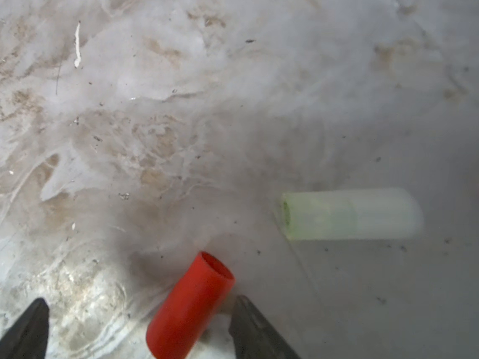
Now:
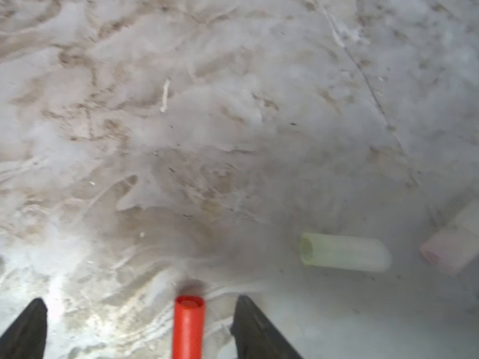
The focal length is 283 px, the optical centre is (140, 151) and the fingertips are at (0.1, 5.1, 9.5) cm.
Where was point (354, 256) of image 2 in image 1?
[361, 219]
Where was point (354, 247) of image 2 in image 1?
[360, 205]
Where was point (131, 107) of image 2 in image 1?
[41, 70]
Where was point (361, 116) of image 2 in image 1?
[354, 4]
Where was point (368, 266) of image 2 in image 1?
[386, 232]
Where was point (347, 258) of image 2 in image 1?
[350, 223]
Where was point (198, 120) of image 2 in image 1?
[120, 67]
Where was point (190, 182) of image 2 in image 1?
[122, 150]
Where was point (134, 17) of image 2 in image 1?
out of view
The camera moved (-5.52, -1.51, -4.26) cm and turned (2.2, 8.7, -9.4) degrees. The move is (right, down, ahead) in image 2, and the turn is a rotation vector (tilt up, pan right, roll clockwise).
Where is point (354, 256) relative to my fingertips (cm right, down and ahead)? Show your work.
In image 1: (361, 219)
Lens distortion: small
With the camera's turn undone = (361, 219) rotated by (-2.2, -8.7, 9.4) degrees = (288, 253)
Disparity in x = 288 - 354 = -66 px
Pixels from centre = 288 - 140 = 148 px
Depth = (focal length * move right - pixels from centre * move ahead) / disparity = (283 * (-5.52) - 148 * (-4.26)) / (-66) = (-1562.16 - (-630.48)) / (-66) = -931.68 / (-66) = 14.1 cm
Right of the camera ≈ 10.7 cm
Down from the camera ≈ 4.9 cm
Offset = (right, down, depth) - fingertips = (10.7, 4.9, 14.1) - (0.1, 5.1, 9.5) = (10.6, -0.2, 4.6) cm
If I closed now, would that point be between the fingertips? no
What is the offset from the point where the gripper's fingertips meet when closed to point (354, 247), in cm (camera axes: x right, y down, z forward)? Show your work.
In image 1: (360, 205)
Lens distortion: small
With the camera's turn undone = (360, 205) rotated by (-2.2, -8.7, 9.4) degrees = (289, 240)
Disparity in x = 289 - 354 = -65 px
Pixels from centre = 289 - 140 = 149 px
Depth = (focal length * move right - pixels from centre * move ahead) / disparity = (283 * (-5.52) - 149 * (-4.26)) / (-65) = (-1562.16 - (-634.74)) / (-65) = -927.42 / (-65) = 14.3 cm
Right of the camera ≈ 10.9 cm
Down from the camera ≈ 4.5 cm
Offset = (right, down, depth) - fingertips = (10.9, 4.5, 14.3) - (0.1, 5.1, 9.5) = (10.8, -0.6, 4.8) cm
If I closed now, would that point be between the fingertips? no
